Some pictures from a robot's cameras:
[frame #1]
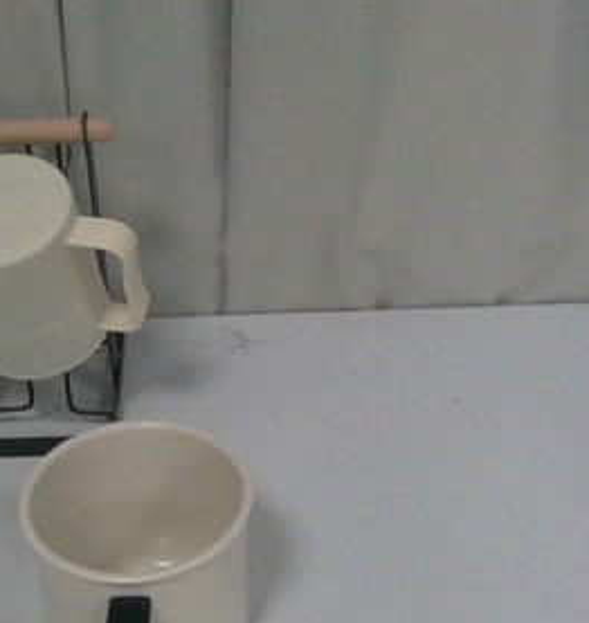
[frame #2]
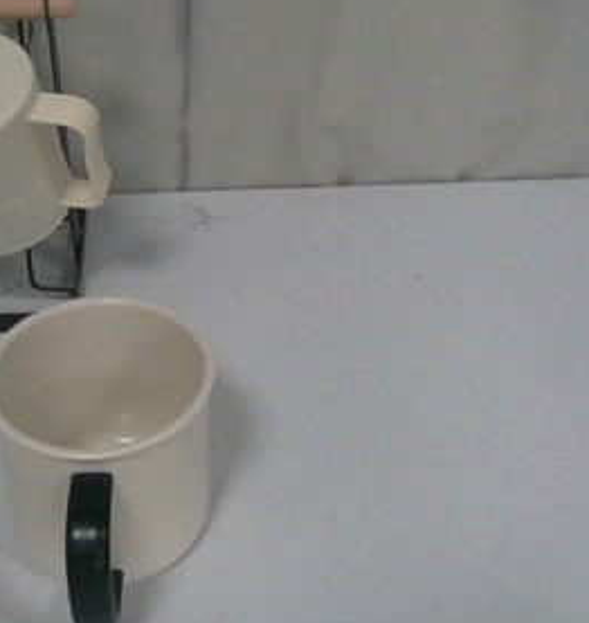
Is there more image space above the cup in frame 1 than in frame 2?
Yes.
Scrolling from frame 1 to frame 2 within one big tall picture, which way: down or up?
Down.
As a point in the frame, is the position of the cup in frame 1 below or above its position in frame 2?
Below.
